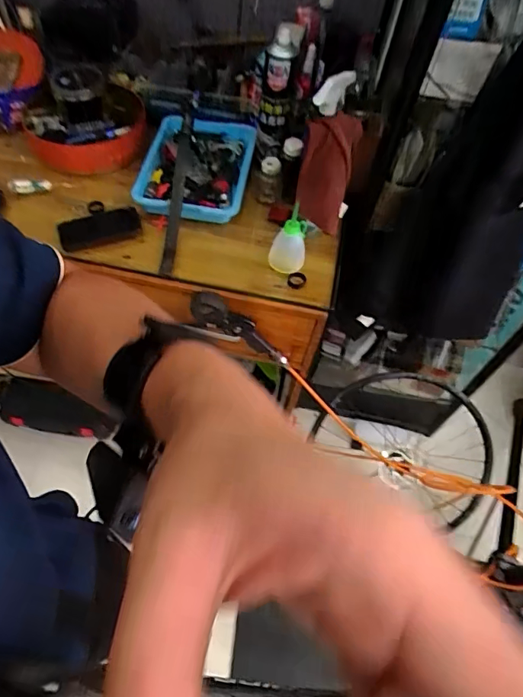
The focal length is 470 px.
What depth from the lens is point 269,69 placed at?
1.01 m

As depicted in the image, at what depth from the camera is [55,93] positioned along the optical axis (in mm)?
1094

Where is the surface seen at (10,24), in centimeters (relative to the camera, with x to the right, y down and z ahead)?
(-63.7, -80.8, 119.5)

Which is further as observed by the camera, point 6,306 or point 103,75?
point 103,75

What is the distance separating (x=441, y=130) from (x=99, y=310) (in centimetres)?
96.2

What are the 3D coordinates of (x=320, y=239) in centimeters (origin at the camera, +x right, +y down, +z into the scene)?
(11.6, -22.3, 102.9)

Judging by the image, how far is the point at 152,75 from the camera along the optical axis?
3.988 ft

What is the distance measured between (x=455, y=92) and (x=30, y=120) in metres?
0.91

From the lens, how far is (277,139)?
1.09 meters

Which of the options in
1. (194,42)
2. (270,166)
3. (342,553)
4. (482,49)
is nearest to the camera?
(342,553)

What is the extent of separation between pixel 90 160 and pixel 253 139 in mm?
376

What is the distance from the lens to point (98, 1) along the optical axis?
1166 mm

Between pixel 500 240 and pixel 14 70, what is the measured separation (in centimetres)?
115.4

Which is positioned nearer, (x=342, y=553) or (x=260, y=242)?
(x=342, y=553)

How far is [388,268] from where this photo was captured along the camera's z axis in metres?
1.23

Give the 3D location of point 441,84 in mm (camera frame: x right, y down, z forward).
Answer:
(312, -466, 929)

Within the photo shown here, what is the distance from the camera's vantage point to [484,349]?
1398mm

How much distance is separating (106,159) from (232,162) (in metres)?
0.30

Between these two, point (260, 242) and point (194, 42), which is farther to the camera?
point (194, 42)

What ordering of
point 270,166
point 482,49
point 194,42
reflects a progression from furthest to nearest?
point 194,42
point 270,166
point 482,49

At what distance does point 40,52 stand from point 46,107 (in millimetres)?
144

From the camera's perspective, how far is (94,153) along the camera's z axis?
108.9 centimetres

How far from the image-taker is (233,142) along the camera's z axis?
1.18 meters
